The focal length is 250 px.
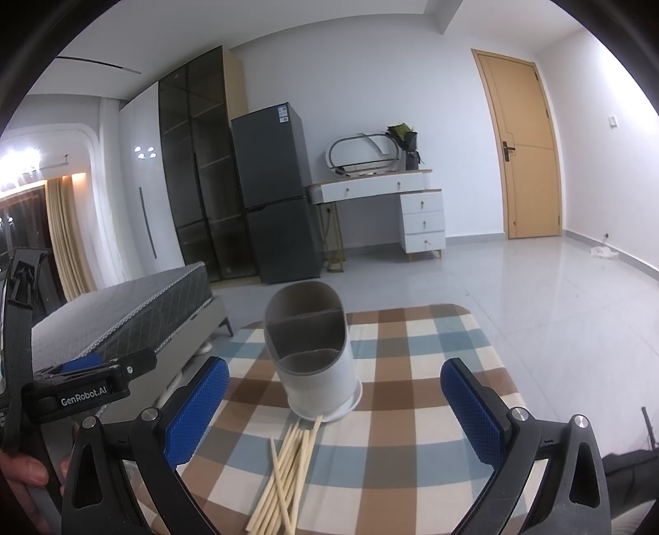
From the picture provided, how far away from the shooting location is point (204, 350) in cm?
117.6

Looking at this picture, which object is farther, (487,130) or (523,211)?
(523,211)

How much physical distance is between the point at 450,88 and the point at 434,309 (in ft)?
8.011

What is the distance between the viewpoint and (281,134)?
1.589 metres

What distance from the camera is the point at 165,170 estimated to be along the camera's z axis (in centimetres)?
181.2

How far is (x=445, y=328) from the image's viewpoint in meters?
0.496

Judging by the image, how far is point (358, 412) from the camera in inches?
13.42

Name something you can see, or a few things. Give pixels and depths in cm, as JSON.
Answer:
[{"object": "holder", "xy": [313, 362], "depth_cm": 31.4}]

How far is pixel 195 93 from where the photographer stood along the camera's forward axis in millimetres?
1518

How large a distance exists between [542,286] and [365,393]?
151.1cm

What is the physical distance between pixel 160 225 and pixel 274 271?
1329 millimetres

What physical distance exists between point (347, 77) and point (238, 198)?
1.541 m

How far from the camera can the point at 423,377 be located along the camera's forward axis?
380mm

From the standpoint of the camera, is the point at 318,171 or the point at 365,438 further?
the point at 318,171

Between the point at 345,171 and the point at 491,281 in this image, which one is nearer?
the point at 491,281

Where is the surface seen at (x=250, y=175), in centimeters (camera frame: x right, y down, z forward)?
(-64.9, -83.8, 171.6)

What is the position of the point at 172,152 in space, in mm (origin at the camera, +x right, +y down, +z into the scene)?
(-1510, -1238, 1742)

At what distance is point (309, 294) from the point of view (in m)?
0.365
